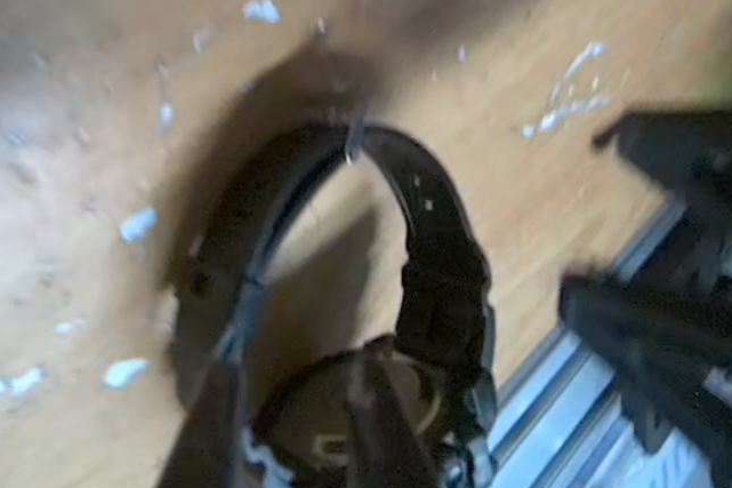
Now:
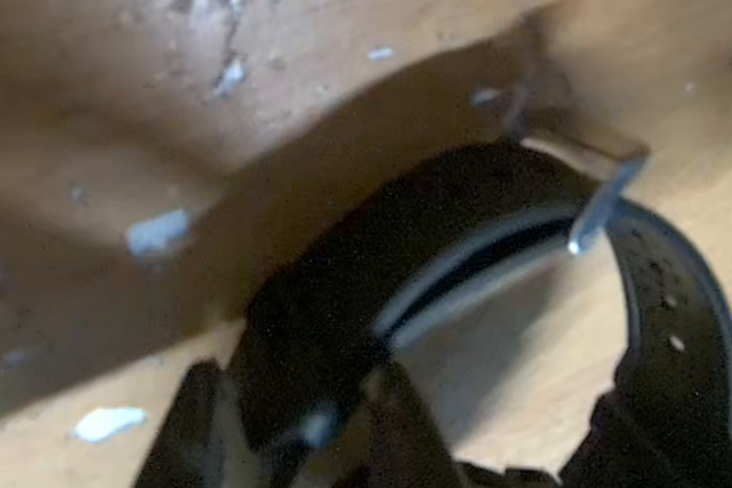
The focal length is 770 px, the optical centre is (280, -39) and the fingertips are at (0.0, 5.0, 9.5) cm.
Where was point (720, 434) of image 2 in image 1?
[464, 243]
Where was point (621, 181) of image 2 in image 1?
[362, 114]
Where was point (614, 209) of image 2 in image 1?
[366, 132]
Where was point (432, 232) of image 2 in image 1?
[273, 182]
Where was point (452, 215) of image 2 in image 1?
[282, 168]
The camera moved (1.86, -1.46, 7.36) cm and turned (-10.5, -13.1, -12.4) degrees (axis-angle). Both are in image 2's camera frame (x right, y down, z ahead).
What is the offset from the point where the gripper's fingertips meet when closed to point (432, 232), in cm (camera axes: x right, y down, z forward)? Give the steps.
Match in image 1: (273, 182)
Lens distortion: small
With the camera's turn undone = (273, 182) rotated by (10.5, 13.1, 12.4) degrees = (416, 51)
Shift in y = 51 - 232 = -181 px
Pixels from centre = 51 - (-39) = 90 px
Depth = (focal length * move down - pixels from centre * move ahead) / shift = (770 * (-1.46) - 90 * 7.36) / (-181) = (-1124.2 - 662.4) / (-181) = -1786.6 / (-181) = 9.9 cm
Right of the camera ≈ 1.9 cm
Down from the camera ≈ 3.2 cm
From the fingertips = (right, down, depth) - fingertips = (1.9, 3.2, 9.9) - (0.0, 5.0, 9.5) = (1.9, -1.8, 0.4) cm
Between the fingers? maybe
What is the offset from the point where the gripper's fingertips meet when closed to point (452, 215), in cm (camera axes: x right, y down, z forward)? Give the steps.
Match in image 1: (282, 168)
Lens distortion: small
With the camera's turn undone = (282, 168) rotated by (10.5, 13.1, 12.4) degrees = (428, 40)
Shift in y = 40 - 215 = -175 px
Pixels from centre = 40 - (-39) = 79 px
Depth = (focal length * move down - pixels from centre * move ahead) / shift = (770 * (-1.46) - 79 * 7.36) / (-175) = (-1124.2 - 581.44) / (-175) = -1705.64 / (-175) = 9.7 cm
Right of the camera ≈ 2.2 cm
Down from the camera ≈ 3.0 cm
From the fingertips = (right, down, depth) - fingertips = (2.2, 3.0, 9.7) - (0.0, 5.0, 9.5) = (2.2, -2.0, 0.2) cm
Between the fingers? maybe
